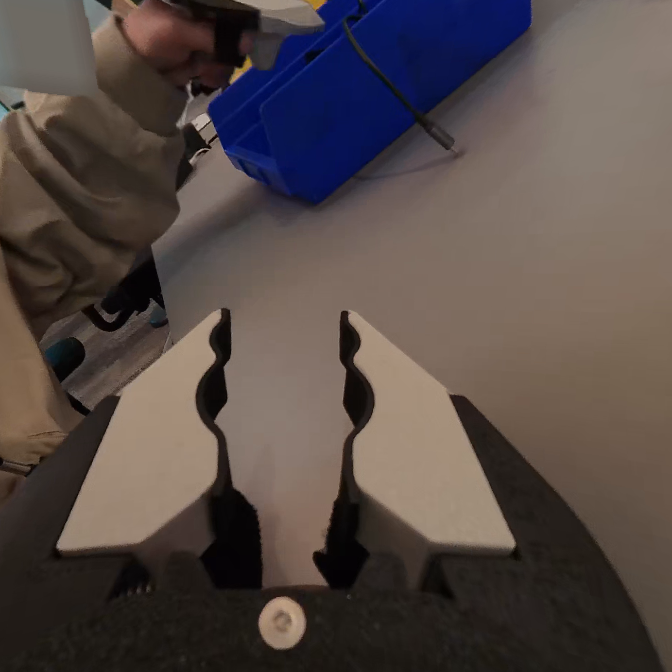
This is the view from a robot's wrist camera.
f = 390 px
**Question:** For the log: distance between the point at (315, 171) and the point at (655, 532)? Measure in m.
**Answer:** 0.341 metres

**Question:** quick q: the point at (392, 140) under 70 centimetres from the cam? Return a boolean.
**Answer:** True

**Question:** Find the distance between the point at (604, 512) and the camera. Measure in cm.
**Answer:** 14.1 centimetres

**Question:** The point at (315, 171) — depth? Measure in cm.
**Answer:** 37.0 centimetres

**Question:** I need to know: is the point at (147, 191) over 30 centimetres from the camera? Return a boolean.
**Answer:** True

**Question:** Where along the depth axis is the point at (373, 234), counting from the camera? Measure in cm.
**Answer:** 31.4 centimetres

